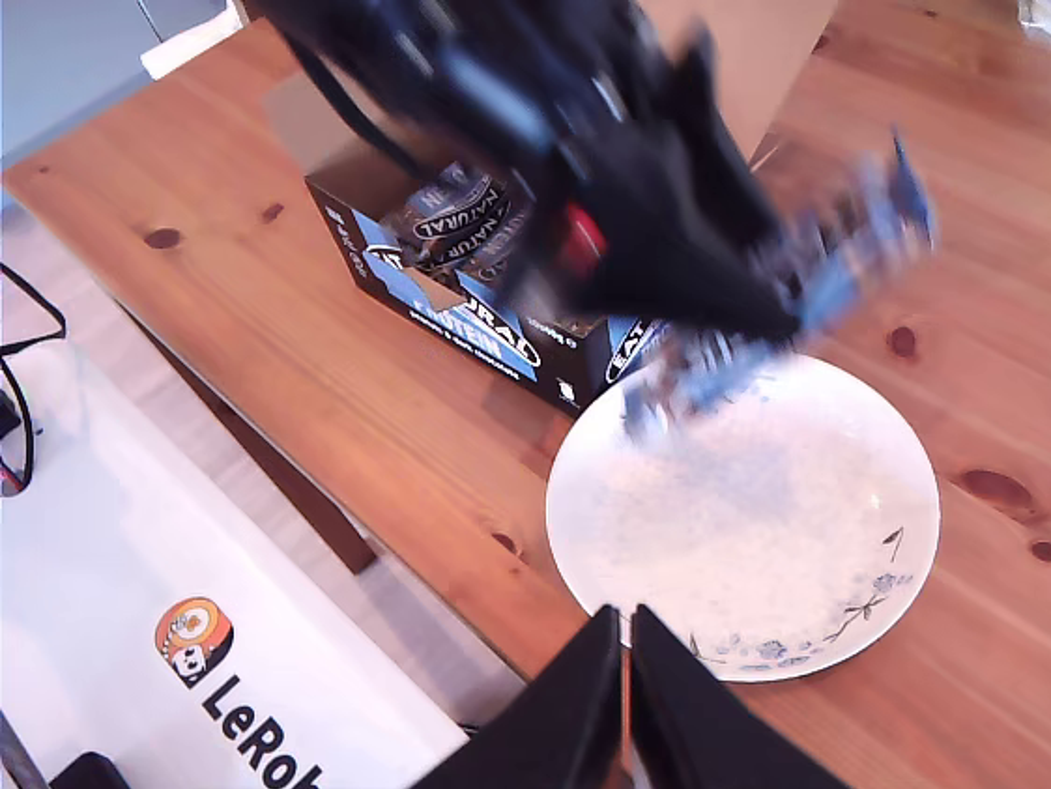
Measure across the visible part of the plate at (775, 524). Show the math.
Actual span ≈ 19.0 cm
Edge pixels: (551, 543), (937, 501)
Apparent span = √((937 − 551)² + (543 − 501)²) = 388 px
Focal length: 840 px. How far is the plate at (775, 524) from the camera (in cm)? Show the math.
Depth = focal length × actual span ÷ apparent span = 840 × 19.0 ÷ 388 = 41.1 cm
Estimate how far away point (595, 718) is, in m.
0.095
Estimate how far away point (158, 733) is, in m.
0.410
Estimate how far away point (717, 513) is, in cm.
45.3
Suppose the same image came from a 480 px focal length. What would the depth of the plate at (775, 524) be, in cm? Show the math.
Depth = focal length × actual span ÷ apparent span = 480 × 19.0 ÷ 388 = 23.5 cm
